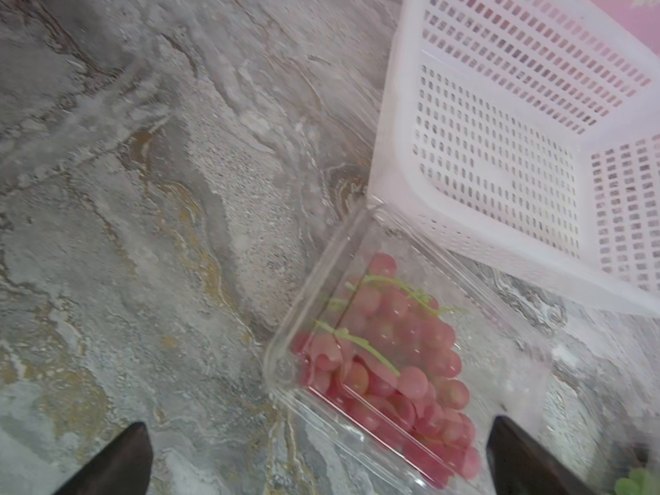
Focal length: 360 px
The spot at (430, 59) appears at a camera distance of 36.7 cm.
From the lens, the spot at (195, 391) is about 21.8 cm away.
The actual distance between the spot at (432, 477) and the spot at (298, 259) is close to 15.4 cm.
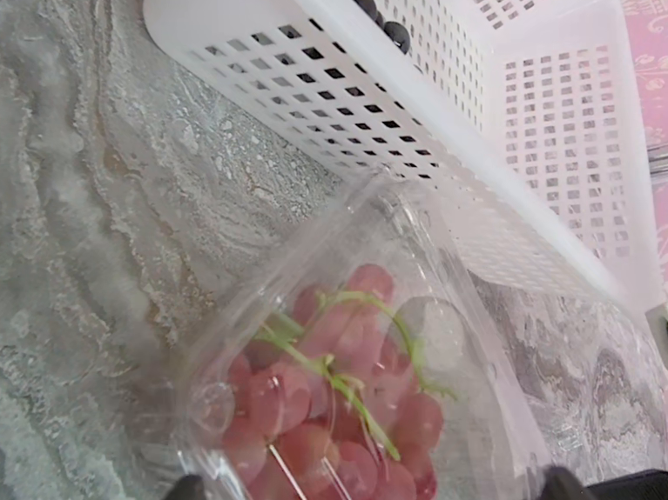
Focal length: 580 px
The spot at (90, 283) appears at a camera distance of 19.9 cm.
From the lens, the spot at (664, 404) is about 70.1 cm away.
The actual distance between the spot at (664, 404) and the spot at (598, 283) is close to 53.5 cm.
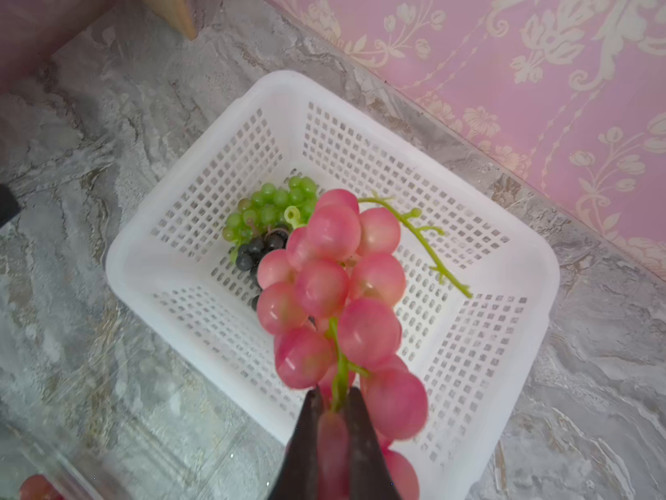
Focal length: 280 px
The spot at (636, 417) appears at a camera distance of 34.0 cm.
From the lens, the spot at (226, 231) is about 32.8 cm away.
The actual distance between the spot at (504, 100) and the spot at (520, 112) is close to 2.4 cm.
